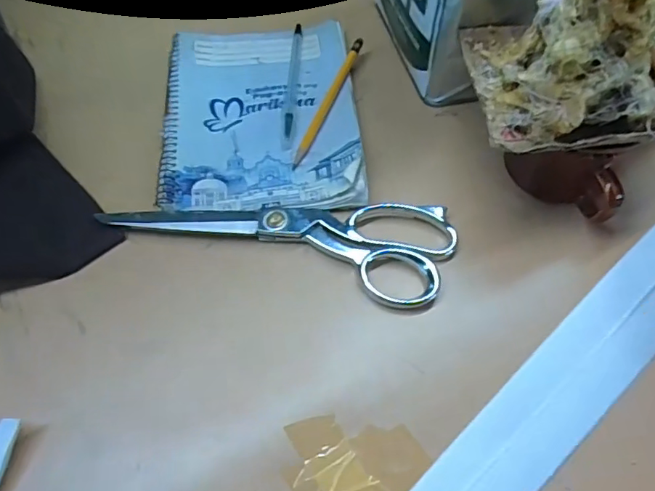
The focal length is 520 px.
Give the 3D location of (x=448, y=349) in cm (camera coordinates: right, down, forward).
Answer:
(7.4, 6.4, 32.0)

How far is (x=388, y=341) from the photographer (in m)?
0.32

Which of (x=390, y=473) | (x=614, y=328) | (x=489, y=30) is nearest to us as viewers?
(x=390, y=473)

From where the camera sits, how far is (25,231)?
0.34 meters

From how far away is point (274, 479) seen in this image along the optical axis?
0.935 feet

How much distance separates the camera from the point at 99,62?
1.588 feet

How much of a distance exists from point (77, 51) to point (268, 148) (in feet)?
0.79

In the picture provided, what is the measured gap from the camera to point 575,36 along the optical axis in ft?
0.95

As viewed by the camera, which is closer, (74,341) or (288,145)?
(74,341)

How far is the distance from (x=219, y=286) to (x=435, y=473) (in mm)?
177

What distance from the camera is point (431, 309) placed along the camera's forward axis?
0.34m

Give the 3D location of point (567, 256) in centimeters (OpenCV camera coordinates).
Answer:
(16.4, 0.7, 35.5)

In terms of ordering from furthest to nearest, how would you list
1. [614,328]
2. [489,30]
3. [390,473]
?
[489,30], [614,328], [390,473]

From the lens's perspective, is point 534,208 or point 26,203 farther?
point 534,208

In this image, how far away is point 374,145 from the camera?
41.6 centimetres

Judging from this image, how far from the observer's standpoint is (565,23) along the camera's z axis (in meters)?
0.30

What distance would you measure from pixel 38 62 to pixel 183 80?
0.15 meters

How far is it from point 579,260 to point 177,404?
277 millimetres

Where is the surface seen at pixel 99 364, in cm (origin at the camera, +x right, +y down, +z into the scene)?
(-14.1, 7.4, 32.3)

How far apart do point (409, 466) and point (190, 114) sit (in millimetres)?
303

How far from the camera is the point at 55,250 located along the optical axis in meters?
0.35

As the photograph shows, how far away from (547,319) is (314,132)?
0.21 meters
